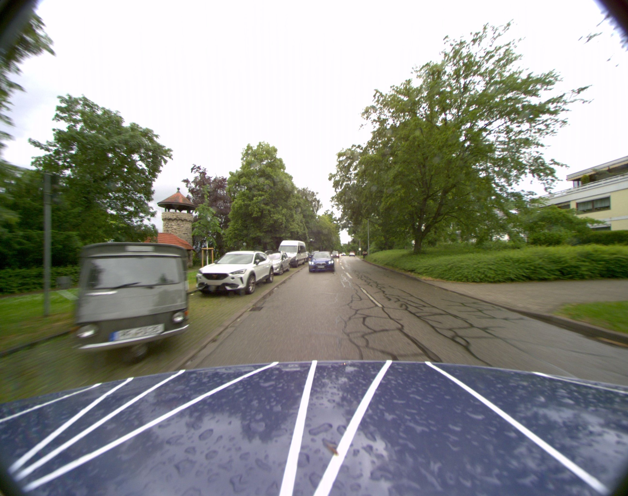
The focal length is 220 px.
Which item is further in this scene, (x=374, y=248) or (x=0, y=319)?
(x=374, y=248)

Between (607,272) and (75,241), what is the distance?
26349mm

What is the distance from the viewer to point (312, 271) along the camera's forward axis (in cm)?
1540

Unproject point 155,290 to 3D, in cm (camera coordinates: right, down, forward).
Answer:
(-287, 71, 397)

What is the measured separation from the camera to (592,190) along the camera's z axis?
22580mm

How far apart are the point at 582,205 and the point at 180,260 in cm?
3755

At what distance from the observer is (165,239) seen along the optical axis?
25.5 m

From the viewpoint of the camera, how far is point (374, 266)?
898 inches

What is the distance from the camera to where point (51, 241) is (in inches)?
467

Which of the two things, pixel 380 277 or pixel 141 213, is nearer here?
pixel 380 277

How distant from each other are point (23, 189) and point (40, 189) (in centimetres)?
31

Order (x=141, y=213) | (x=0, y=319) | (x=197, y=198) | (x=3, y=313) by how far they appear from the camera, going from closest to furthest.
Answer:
(x=0, y=319), (x=3, y=313), (x=141, y=213), (x=197, y=198)

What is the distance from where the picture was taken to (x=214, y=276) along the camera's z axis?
695 cm

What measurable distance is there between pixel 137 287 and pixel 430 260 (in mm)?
14805

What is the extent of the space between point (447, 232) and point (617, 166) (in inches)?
678

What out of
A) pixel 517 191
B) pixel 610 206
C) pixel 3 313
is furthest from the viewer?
pixel 610 206

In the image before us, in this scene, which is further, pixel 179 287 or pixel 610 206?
pixel 610 206

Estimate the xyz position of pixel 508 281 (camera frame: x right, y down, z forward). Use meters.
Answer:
(8.51, 1.35, 9.69)

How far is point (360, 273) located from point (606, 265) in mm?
10905

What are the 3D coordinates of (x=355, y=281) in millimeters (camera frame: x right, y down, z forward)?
(2103, 1604, 11456)

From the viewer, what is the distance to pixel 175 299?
3324 mm

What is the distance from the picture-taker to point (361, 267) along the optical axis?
69.7 feet

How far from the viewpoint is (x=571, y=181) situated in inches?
1054
